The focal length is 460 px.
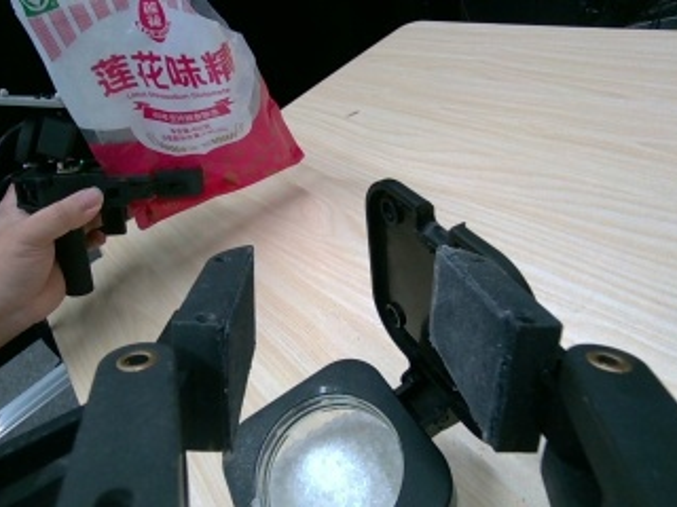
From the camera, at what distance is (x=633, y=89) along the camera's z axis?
40.0cm

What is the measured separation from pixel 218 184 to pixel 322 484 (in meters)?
0.277

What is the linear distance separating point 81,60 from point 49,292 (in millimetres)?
178

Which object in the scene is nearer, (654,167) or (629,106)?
(654,167)

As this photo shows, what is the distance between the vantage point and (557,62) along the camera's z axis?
465 mm

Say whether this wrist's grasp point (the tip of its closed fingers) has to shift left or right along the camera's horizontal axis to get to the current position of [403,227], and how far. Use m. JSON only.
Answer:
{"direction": "right", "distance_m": 0.019}

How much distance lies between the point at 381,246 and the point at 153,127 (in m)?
0.248

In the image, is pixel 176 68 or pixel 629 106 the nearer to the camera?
pixel 176 68

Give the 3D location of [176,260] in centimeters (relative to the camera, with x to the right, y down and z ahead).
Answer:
(-15.2, 0.7, 42.2)

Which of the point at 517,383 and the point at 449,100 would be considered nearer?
the point at 517,383

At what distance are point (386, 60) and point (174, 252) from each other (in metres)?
0.364

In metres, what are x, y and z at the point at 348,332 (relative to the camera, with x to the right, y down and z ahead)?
(0.006, 0.053, 0.308)

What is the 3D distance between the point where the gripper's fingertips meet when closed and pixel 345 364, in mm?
88

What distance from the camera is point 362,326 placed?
1.012 ft

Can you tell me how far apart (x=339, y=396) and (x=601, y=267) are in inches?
7.74

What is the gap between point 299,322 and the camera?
1.074ft

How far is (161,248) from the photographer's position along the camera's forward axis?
1.449 ft

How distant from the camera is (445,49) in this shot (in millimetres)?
558

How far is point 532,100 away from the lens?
0.432 m

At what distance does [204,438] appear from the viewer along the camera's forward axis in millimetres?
78

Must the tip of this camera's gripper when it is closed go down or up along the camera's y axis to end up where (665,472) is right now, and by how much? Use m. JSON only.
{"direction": "down", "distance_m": 0.017}

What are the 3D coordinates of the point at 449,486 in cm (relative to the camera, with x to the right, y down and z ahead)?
(3.6, 7.6, 15.1)

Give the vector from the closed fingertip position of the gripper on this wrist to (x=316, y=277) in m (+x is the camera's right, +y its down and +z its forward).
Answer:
(-0.018, 0.012, 0.240)

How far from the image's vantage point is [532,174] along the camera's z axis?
364 mm

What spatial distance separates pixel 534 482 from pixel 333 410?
10.8 centimetres

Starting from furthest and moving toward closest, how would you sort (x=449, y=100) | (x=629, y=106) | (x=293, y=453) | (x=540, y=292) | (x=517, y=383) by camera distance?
(x=449, y=100)
(x=629, y=106)
(x=540, y=292)
(x=293, y=453)
(x=517, y=383)

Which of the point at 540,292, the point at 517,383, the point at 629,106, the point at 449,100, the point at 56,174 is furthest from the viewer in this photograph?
the point at 449,100
